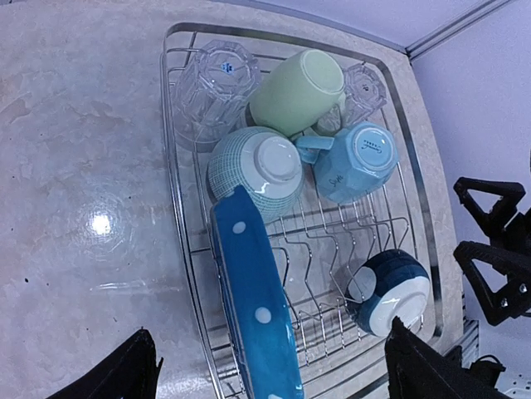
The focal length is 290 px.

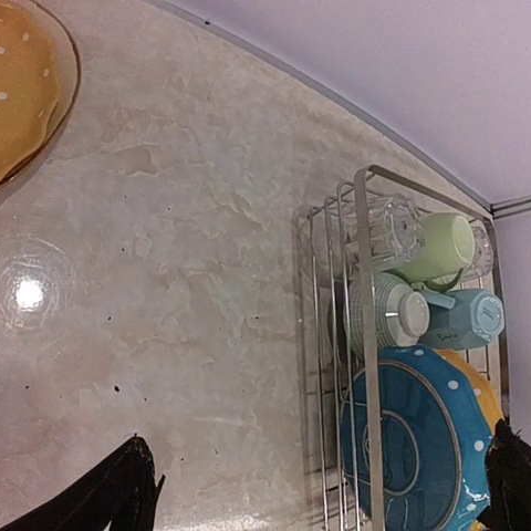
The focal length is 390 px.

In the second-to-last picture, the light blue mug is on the right.
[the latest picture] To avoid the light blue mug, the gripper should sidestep left.
